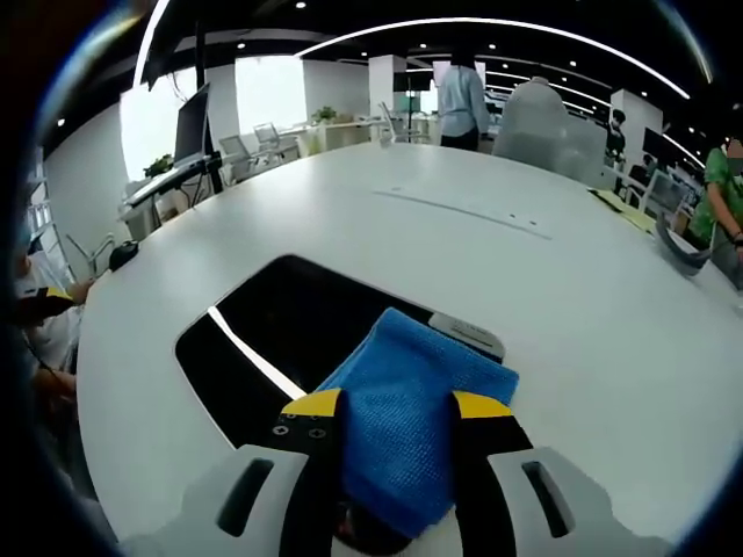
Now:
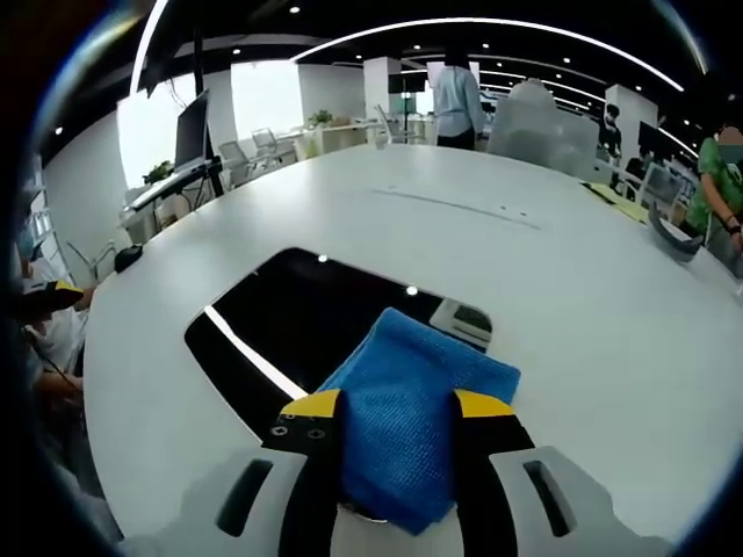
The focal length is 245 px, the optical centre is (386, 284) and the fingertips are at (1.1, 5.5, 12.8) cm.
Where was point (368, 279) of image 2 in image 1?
[367, 291]
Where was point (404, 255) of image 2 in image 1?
[406, 266]
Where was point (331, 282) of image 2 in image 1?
[332, 285]
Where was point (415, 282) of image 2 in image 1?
[412, 296]
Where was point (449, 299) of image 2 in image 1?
[442, 314]
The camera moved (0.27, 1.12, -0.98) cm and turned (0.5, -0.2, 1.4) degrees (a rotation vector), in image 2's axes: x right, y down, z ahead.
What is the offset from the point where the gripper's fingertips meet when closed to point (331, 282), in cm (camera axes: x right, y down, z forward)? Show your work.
In image 1: (332, 285)
Lens distortion: small
With the camera's turn undone = (332, 285) rotated by (-0.5, 0.2, -1.4) degrees = (333, 288)
Parallax in y = 288 − 282 = 6 px, too small to triangulate
Depth by eye ≈ 21.4 cm
Right of the camera = (x − centre x) × depth / focal length = (331 − 386) × 21.4 / 245 = -4.8 cm
Down from the camera = (y − centre y) × depth / focal length = (282 − 284) × 21.4 / 245 = -0.2 cm
From the fingertips = (right, down, depth) − fingertips = (-4.8, -0.2, 21.4) − (1.1, 5.5, 12.8) = (-5.9, -5.7, 8.6) cm
If I closed now, would that point be between the fingertips? no
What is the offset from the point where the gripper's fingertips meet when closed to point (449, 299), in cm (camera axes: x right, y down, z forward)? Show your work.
In image 1: (442, 314)
Lens distortion: small
With the camera's turn undone = (442, 314) rotated by (-0.5, 0.2, -1.4) degrees = (444, 315)
Parallax in y = 315 − 299 = 16 px
Pixels from centre = 315 − 284 = 31 px
Depth = (focal length × move down − pixels from centre × move ahead) / parallax = (245 × 1.12 − 31 × (-0.98)) / 16 = (274.4 − (-30.38)) / 16 = 304.78 / 16 = 19.0 cm
Right of the camera ≈ 5.0 cm
Down from the camera ≈ 1.3 cm
From the fingertips = (right, down, depth) − fingertips = (5.0, 1.3, 19.0) − (1.1, 5.5, 12.8) = (3.9, -4.2, 6.2) cm
If I closed now, would that point be between the fingertips? no
